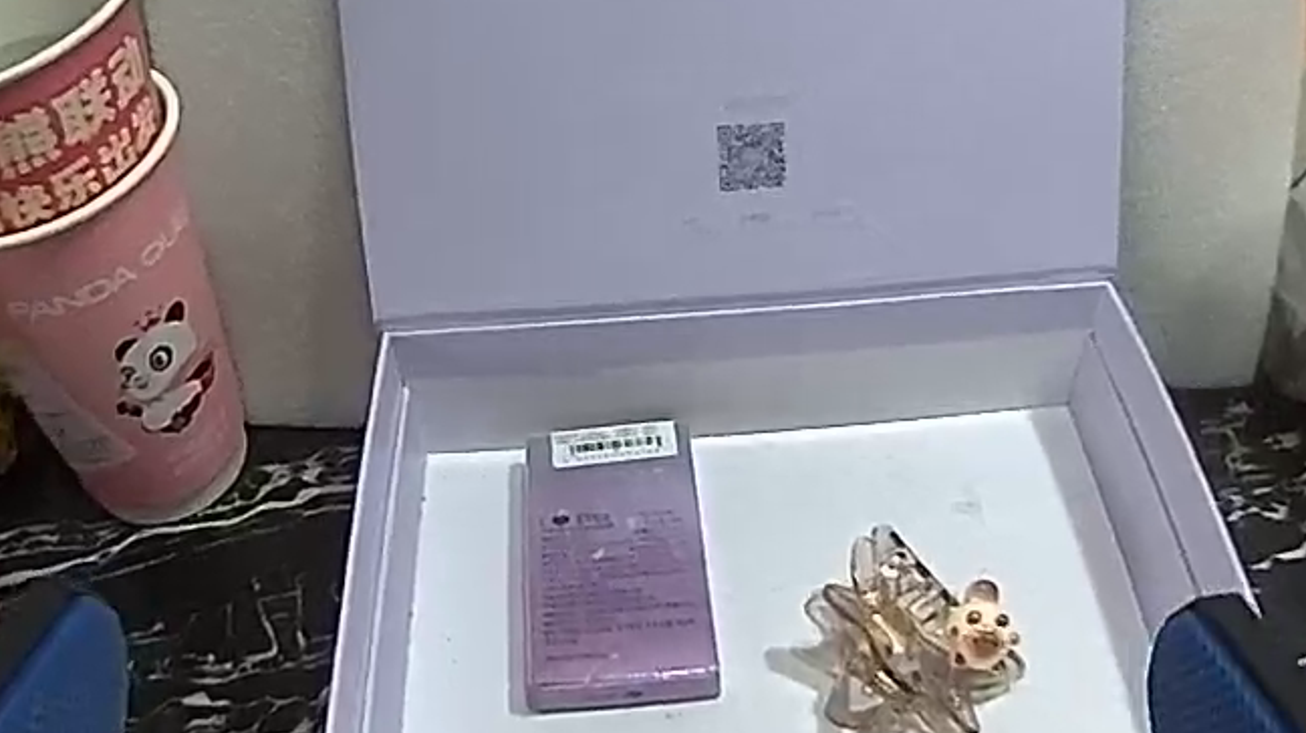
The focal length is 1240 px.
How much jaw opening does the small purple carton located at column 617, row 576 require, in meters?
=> approximately 0.056 meters
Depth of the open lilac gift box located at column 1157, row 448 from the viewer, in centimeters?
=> approximately 32.7 centimeters
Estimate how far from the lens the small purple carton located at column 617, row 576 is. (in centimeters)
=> approximately 34.0 centimeters
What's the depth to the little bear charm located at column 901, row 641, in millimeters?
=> approximately 306 millimeters
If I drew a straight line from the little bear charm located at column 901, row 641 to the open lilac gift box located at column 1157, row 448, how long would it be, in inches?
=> approximately 3.7 inches
